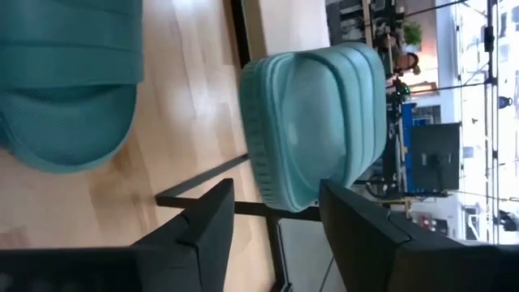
- the overhanging slide located at <317, 122> in-plane end effector correction: Right by 0.020 meters, up by 0.018 meters
- the overhanging slide located at <317, 122> depth along approach from fingertips: 0.038 meters
